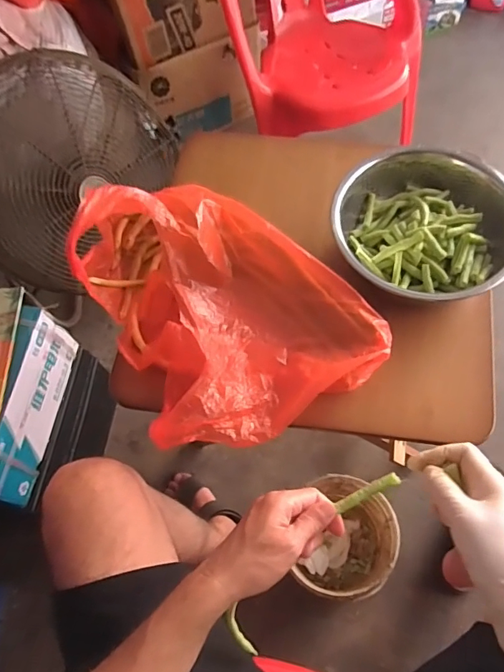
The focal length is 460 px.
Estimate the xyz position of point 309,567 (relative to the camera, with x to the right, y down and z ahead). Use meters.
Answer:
(0.116, 0.457, 0.835)

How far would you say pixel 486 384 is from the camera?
52.8 cm

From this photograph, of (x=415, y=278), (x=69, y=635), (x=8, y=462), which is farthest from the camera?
(x=8, y=462)

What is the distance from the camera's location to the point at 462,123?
140.7 centimetres

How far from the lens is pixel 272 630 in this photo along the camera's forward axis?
85.5 cm

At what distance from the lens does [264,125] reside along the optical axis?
1.183 m

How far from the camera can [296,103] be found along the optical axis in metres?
1.155

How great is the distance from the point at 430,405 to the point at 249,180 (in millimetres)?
440

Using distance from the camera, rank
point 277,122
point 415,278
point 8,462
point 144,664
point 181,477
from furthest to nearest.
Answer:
point 277,122 > point 181,477 > point 8,462 > point 415,278 > point 144,664

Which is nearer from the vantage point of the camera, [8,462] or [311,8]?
[8,462]

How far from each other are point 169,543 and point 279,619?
48.8 centimetres

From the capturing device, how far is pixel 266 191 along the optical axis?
0.730 metres

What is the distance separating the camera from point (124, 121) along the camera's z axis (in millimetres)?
1052

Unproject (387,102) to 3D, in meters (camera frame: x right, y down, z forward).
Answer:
(0.349, -0.570, 1.193)

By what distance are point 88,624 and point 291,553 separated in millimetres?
250

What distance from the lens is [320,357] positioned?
1.739ft

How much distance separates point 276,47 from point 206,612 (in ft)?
4.287

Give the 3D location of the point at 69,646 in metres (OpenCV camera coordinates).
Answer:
(-0.186, 0.323, 0.457)

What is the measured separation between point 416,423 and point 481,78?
156.3cm

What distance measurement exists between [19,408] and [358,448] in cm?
64.7

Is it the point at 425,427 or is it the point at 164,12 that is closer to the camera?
the point at 425,427

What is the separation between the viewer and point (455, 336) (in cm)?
56.1

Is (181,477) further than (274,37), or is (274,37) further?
(274,37)
